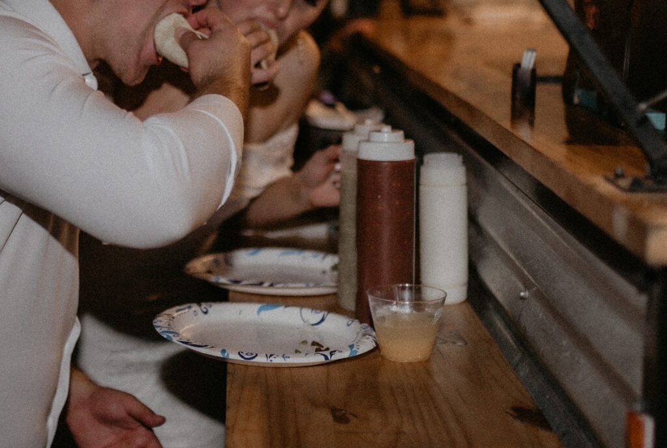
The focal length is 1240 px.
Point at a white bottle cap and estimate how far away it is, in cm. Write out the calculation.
Location: (386, 146)
Endpoints: (359, 146), (414, 146)
Apparent size = 414 - 359 = 55 px
Physical size ≈ 6.7 cm
Distance = focal length × physical size / apparent size = 1240 × 6.7 / 55 = 151.1 cm
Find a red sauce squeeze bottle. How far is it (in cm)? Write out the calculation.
Location: (383, 214)
Endpoints: (370, 322), (390, 127)
Apparent size = √((390 - 370)² + (322 - 127)²) = 196 px
Physical size ≈ 23.9 cm
Distance = focal length × physical size / apparent size = 1240 × 23.9 / 196 = 151.2 cm
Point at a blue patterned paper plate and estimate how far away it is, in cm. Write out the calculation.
Location: (265, 334)
Endpoints: (153, 324), (377, 342)
Apparent size = √((377 - 153)² + (342 - 324)²) = 225 px
Physical size ≈ 27.7 cm
Distance = focal length × physical size / apparent size = 1240 × 27.7 / 225 = 152.7 cm
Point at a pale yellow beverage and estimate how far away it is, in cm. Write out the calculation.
Location: (406, 336)
Endpoints: (378, 336), (436, 335)
Apparent size = √((436 - 378)² + (336 - 335)²) = 58 px
Physical size ≈ 6.8 cm
Distance = focal length × physical size / apparent size = 1240 × 6.8 / 58 = 145.4 cm
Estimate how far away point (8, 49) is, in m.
1.310
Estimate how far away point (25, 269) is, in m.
1.518
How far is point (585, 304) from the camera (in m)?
1.281
